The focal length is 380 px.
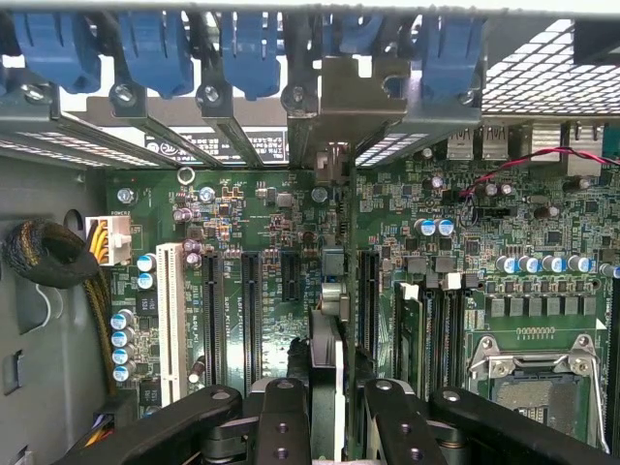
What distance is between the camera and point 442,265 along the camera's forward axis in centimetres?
20.3

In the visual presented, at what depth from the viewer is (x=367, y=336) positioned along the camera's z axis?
0.203 metres

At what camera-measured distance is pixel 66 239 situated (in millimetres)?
158

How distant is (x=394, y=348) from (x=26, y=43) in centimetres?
19.5

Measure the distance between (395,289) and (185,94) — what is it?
15.3cm

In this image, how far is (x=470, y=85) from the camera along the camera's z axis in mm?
85

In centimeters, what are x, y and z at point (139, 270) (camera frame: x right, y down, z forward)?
(-8.9, 1.8, 19.8)

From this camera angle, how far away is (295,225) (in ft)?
0.661

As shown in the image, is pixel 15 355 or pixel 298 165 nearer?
pixel 15 355

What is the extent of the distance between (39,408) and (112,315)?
0.054 meters

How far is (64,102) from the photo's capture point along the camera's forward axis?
0.089m

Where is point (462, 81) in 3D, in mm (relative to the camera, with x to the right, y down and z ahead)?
(33, -34, 83)

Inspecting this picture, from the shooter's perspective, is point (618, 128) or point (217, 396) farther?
point (618, 128)

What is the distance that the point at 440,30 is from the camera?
0.076m

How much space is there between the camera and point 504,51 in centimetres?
10.0

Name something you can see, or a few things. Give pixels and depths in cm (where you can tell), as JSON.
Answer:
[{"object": "green motherboard", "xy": [483, 241], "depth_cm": 20.6}, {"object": "thin dark circuit card", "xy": [327, 329]}]

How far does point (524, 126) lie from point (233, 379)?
194mm
